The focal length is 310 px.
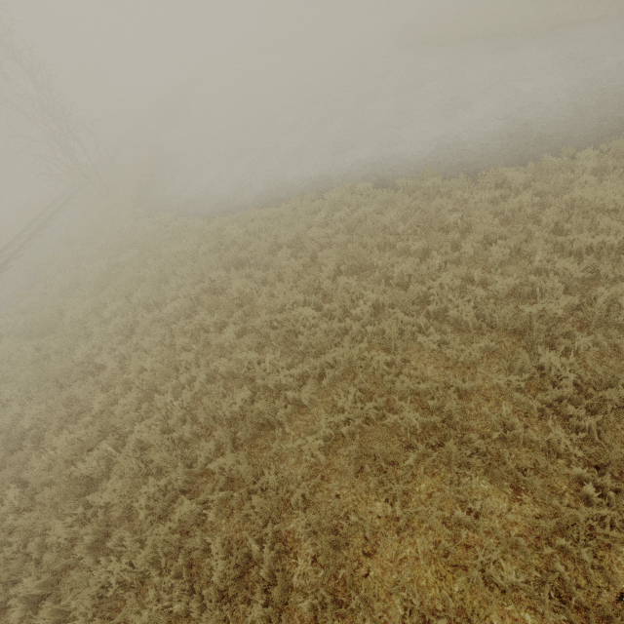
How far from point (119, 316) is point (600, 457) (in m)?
10.9

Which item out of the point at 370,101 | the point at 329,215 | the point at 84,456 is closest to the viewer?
the point at 84,456

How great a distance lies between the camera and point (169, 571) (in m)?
4.68

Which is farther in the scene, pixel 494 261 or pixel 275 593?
pixel 494 261

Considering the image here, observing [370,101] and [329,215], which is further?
[370,101]

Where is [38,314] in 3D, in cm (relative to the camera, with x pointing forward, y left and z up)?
(1091, 957, -9)

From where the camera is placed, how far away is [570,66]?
12656 millimetres

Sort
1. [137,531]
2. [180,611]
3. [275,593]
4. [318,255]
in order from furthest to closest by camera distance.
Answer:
[318,255], [137,531], [180,611], [275,593]

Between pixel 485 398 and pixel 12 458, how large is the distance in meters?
9.33

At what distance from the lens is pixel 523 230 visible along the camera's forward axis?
7.21 metres

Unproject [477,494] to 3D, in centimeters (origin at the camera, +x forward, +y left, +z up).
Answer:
(418, -222, -245)

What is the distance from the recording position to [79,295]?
1126cm

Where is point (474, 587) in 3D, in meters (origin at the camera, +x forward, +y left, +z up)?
(3.62, -1.88, -3.19)

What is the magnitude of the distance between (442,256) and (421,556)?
5.46 metres

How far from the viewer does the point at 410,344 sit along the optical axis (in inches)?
239

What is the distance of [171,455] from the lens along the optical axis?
5402 millimetres

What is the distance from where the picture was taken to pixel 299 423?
5.65 metres

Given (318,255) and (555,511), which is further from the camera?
(318,255)

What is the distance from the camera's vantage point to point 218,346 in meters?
7.59

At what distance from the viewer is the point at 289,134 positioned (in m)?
18.3

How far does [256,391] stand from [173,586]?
10.2 feet
